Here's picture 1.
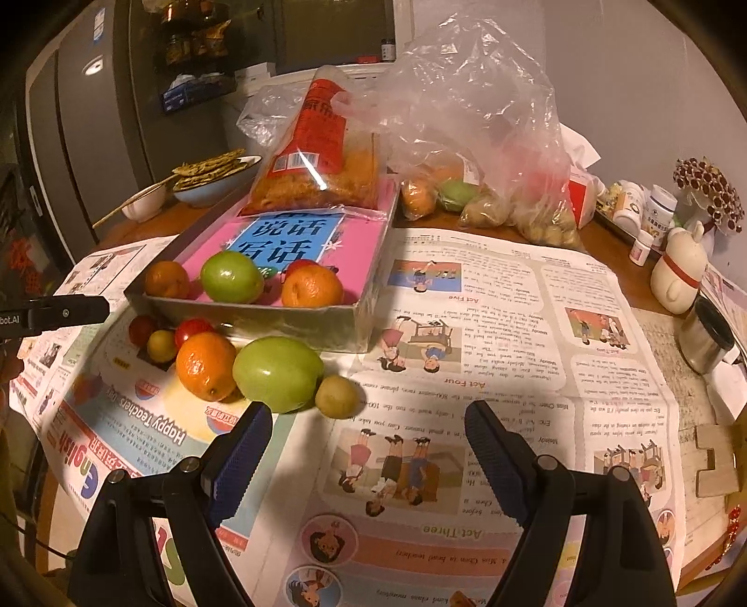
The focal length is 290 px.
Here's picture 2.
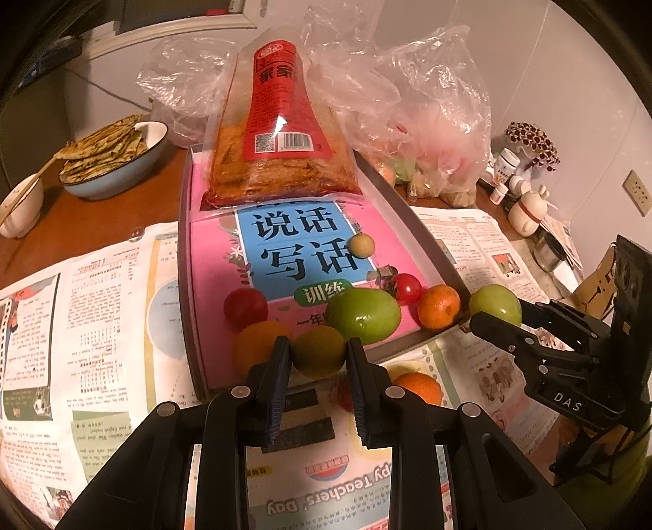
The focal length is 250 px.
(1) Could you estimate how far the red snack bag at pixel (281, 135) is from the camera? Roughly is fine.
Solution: Approximately 22 cm
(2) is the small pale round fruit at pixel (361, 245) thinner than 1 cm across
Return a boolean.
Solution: False
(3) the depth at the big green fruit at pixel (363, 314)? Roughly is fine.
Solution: Approximately 16 cm
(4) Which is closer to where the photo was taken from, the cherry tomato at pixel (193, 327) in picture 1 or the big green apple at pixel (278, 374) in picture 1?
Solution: The big green apple
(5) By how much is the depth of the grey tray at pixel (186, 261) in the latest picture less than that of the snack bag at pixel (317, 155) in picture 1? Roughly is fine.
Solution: 11 cm
